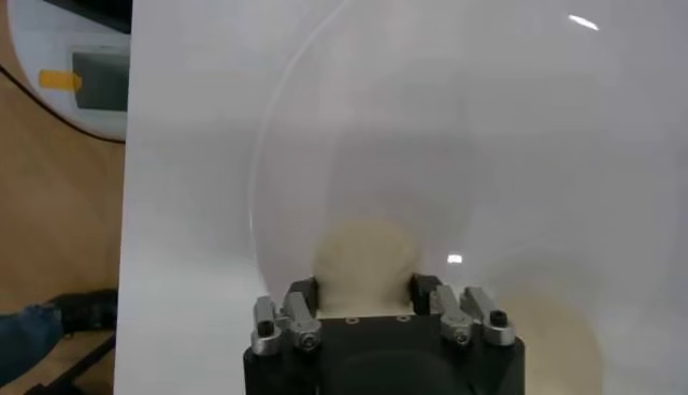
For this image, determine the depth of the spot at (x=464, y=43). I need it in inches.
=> I'd say 9.2 inches.
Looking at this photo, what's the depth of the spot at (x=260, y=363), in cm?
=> It's 13.7 centimeters away.
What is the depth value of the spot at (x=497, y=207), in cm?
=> 24.1 centimeters, roughly.
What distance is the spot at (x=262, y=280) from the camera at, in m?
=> 0.250 meters, roughly.
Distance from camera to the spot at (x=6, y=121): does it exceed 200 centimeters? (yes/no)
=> No.
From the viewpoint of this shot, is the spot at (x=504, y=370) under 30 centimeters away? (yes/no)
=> Yes.
